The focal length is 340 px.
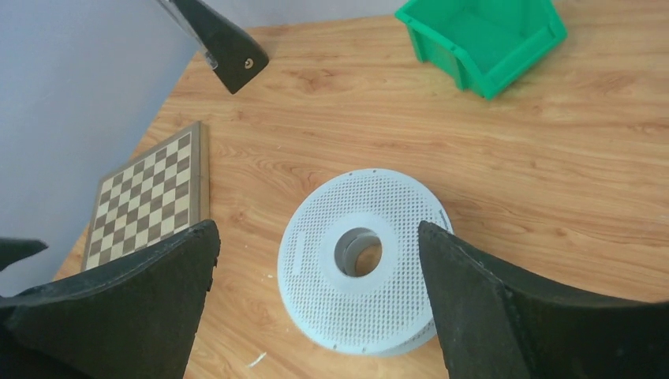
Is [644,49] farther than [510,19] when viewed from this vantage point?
No

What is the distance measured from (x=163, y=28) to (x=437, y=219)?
828mm

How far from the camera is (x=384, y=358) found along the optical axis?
0.364 metres

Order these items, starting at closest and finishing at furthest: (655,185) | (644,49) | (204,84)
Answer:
(655,185) → (644,49) → (204,84)

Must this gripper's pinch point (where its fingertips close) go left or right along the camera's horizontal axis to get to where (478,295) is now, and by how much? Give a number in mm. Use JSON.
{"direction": "right", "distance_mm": 44}

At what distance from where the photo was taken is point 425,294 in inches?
12.26

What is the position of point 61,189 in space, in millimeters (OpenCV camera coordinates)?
(-574, 5, 712)

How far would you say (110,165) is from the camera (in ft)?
2.554

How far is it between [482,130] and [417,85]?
0.127m

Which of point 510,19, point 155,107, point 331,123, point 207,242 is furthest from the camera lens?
point 155,107

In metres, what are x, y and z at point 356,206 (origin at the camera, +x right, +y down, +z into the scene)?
(0.028, 0.021, 0.384)

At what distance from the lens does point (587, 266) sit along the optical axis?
0.322 meters

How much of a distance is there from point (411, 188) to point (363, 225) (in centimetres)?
6.6

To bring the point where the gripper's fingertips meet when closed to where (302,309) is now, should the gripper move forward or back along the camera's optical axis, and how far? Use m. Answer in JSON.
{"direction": "forward", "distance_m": 0.208}

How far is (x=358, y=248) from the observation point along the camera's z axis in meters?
0.411

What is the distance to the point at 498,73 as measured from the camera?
408mm

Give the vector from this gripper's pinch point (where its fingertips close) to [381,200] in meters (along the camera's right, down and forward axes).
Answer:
(0.061, -0.004, 0.224)

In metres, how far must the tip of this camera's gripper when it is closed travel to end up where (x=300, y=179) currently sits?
0.380

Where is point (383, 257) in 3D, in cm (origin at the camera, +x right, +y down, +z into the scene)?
(5.4, 7.1, 34.4)

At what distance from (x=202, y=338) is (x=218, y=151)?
330 millimetres

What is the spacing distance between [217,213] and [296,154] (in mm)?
169

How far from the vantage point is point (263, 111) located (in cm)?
64.0

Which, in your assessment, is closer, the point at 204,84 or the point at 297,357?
the point at 297,357

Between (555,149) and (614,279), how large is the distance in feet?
0.482

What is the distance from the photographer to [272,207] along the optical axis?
0.525 metres

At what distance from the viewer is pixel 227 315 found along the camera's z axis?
18.70 inches

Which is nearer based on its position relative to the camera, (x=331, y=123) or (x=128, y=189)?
(x=331, y=123)
